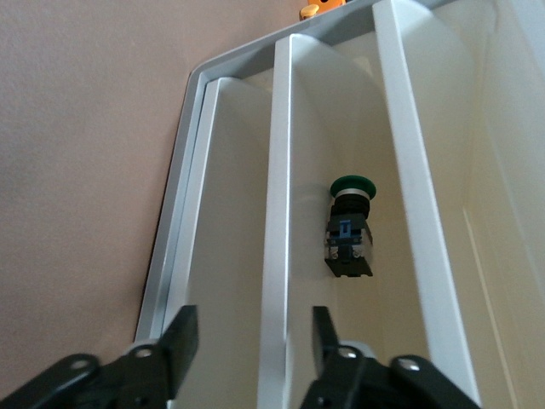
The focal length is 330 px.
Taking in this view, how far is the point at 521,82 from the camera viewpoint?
0.199 m

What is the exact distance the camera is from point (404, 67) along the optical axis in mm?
171

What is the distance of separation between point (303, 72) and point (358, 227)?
0.124 m

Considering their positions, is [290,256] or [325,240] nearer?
[290,256]

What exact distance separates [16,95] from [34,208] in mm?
50

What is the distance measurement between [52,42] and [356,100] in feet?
0.697

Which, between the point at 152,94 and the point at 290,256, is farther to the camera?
the point at 152,94

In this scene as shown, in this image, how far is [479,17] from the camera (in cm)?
21.2

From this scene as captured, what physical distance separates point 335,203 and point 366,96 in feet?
0.302

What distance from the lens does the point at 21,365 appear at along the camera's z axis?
13.0 centimetres

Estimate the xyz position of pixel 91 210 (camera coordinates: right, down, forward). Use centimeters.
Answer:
(-9.4, 0.1, 16.9)

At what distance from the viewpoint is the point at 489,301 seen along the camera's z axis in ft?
1.296

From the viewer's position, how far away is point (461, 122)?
0.973 feet

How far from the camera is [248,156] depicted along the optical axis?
276 millimetres

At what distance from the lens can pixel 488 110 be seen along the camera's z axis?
25.8 centimetres

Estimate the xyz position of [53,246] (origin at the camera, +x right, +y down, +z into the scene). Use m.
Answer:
(-0.100, 0.017, 0.148)

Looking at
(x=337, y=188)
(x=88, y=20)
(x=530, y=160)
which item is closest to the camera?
(x=88, y=20)

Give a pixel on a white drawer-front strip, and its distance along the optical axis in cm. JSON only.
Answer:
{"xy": [277, 214], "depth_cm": 17.9}

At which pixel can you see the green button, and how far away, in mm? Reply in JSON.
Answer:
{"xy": [349, 225], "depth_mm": 251}
